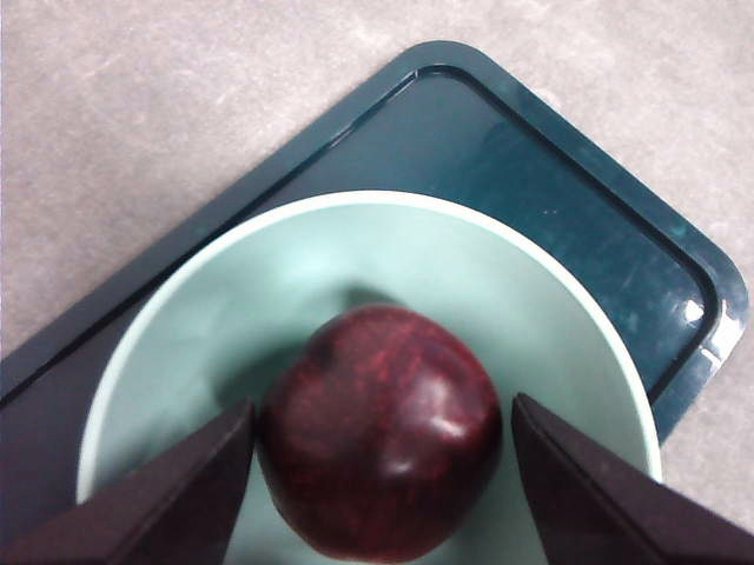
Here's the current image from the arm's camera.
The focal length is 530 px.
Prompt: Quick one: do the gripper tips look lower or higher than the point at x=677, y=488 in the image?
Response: Higher

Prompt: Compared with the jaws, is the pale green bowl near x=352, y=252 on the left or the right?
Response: Left

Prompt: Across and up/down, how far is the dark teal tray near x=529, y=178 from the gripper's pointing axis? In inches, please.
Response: Right: 2.1 in, up: 1.4 in

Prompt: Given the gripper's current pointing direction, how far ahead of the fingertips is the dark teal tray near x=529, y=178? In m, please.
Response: Approximately 0.102 m

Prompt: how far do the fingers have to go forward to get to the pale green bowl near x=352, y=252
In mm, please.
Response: Approximately 39 mm

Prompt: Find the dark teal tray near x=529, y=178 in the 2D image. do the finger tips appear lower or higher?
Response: Lower

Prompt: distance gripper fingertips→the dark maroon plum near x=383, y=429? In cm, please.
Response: Approximately 2.0 cm

